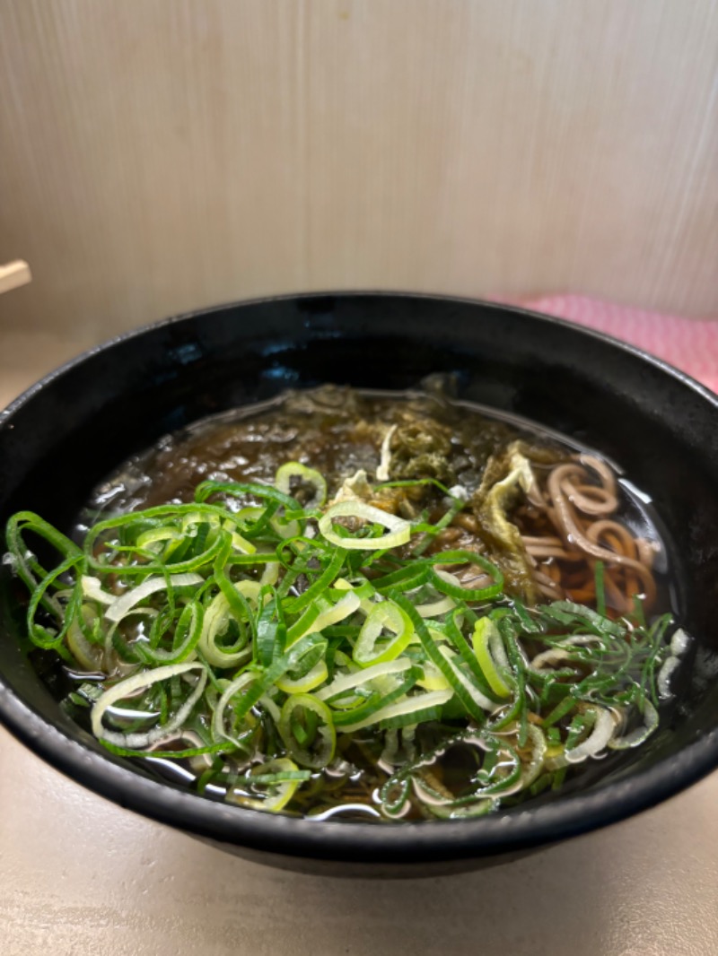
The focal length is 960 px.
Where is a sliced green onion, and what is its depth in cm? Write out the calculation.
Position in the image: (371, 517)
Endpoints: (319, 519), (411, 534)
Apparent size = √((411 - 319)² + (534 - 519)²) = 93 px
Real size ≈ 2.2 cm
Depth = focal length · real size / apparent size = 960 · 2.2 / 93 = 22.7 cm
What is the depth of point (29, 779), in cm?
23.5
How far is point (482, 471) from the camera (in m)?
0.284
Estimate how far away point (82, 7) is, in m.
0.319
